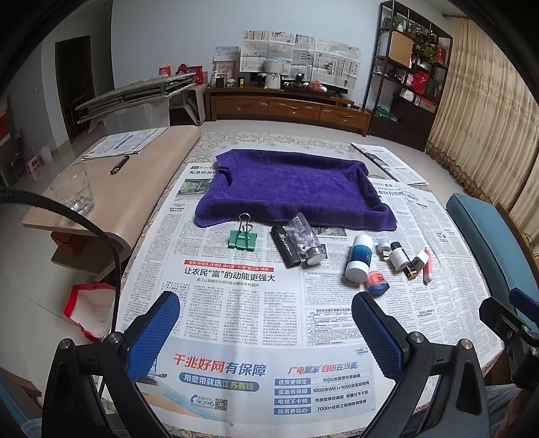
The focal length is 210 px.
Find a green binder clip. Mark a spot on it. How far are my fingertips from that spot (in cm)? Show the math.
Where the fingertips would meet: pixel (265, 288), depth ~ 13.1 cm
Green binder clip: pixel (242, 239), depth ~ 32.4 cm
Forward = object depth - fingertip depth = 32.4 - 13.1 = 19.3 cm
Right of the fingertips ~ -3.7 cm
Down from the fingertips ~ -2.7 cm
Distance = sqrt(forward**2 + right**2 + down**2) = sqrt(19.3**2 + (-3.7)**2 + (-2.7)**2) = 19.8 cm
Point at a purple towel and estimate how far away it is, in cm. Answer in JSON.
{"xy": [270, 186], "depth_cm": 42.7}
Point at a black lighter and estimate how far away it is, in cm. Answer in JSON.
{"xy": [281, 239], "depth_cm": 32.2}
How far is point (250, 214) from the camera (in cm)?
35.0
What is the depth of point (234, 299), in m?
0.260
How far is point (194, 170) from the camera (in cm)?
46.6
